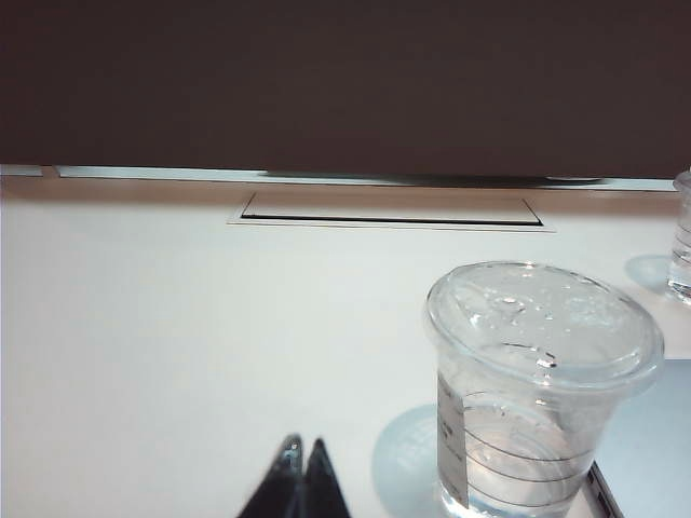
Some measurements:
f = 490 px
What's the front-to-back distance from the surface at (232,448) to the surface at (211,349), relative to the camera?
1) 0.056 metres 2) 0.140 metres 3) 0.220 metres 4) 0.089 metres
4

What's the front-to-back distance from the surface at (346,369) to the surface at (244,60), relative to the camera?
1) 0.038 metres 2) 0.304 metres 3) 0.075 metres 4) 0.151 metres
2

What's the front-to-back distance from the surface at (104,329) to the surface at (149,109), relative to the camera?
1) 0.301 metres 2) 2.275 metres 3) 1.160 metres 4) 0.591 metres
1

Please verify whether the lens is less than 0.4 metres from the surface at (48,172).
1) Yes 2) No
2

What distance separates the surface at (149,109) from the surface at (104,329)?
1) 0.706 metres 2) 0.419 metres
2

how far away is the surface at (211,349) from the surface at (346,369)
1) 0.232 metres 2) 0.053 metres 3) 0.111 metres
3

